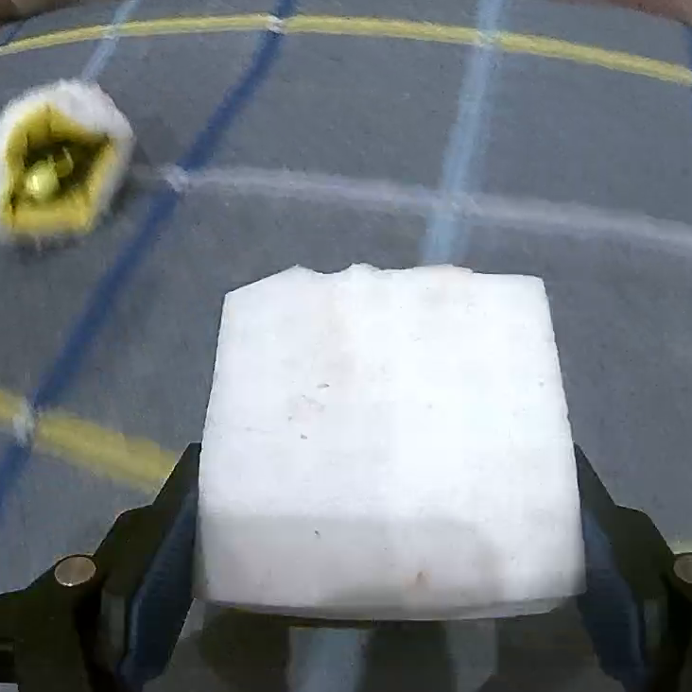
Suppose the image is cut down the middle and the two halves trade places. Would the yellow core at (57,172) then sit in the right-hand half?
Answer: yes
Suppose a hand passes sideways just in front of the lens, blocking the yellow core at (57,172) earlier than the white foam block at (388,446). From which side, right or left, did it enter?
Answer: left
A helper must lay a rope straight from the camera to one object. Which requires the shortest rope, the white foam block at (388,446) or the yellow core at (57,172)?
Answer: the white foam block
